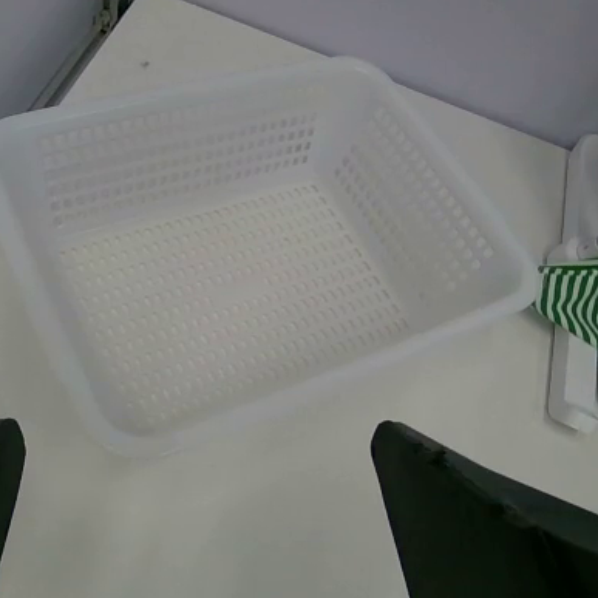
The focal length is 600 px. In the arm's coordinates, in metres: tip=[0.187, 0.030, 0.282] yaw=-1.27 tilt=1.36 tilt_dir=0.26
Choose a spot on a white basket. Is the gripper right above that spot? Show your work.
White basket: pixel (231, 244)
Spot straight below the gripper: (135, 589)
Gap right in the picture ≈ 0.063 m
Gap up in the picture ≈ 0.285 m
Picture right, in the arm's axes = (cos(yaw), sin(yaw)) = (cos(-1.27), sin(-1.27)) = (0.296, -0.955)
Picture up, in the arm's axes = (-sin(yaw), cos(yaw)) = (0.955, 0.296)
Move = gap right × picture right + gap up × picture up = 0.063 × (0.296, -0.955) + 0.285 × (0.955, 0.296) = (0.291, 0.024) m
New position = tip + move = (0.187, 0.030) + (0.291, 0.024) = (0.478, 0.054) m
Distance to move = √(0.291² + 0.024²) = 0.292 m
Lined up (within 0.02 m)? 0.292 ≥ 0.02, so no
